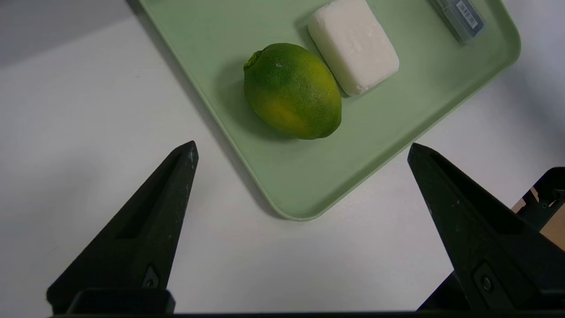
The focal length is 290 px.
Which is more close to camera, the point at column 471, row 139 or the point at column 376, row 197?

Between the point at column 471, row 139 and the point at column 376, row 197, the one that comes first in depth is the point at column 376, row 197.

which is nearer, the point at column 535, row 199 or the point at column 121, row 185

From the camera's viewpoint, the closer of the point at column 535, row 199 and the point at column 121, row 185 is the point at column 121, row 185.

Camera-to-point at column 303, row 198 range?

The camera sees the point at column 303, row 198 at a depth of 25.5cm.

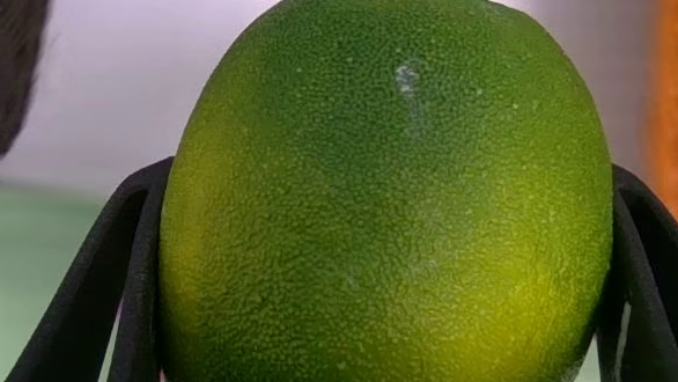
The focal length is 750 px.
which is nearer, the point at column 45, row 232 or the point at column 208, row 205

From the camera's viewpoint, the closer of the point at column 45, row 232 and the point at column 208, row 205 is the point at column 208, row 205.

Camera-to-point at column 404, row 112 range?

The camera sees the point at column 404, row 112 at a depth of 8.8cm.

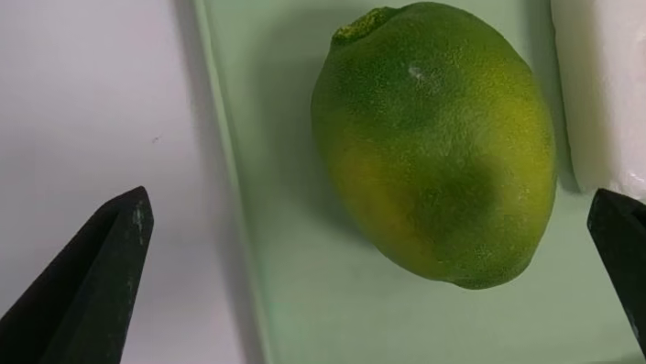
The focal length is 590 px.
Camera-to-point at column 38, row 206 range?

The camera sees the point at column 38, row 206 at a depth of 19.1cm.

